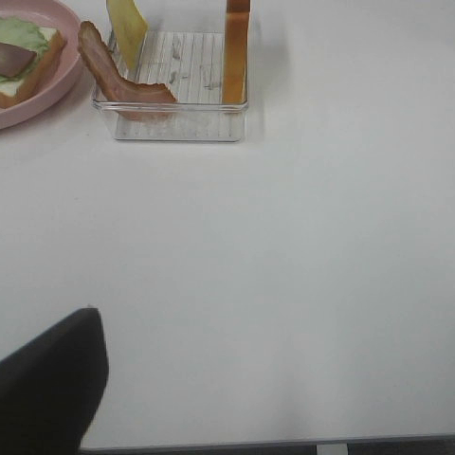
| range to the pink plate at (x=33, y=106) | 428 millimeters |
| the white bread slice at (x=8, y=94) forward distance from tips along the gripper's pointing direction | 346 millimeters |
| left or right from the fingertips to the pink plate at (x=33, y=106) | left |
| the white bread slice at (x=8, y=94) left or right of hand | left |
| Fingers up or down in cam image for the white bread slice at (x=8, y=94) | up |
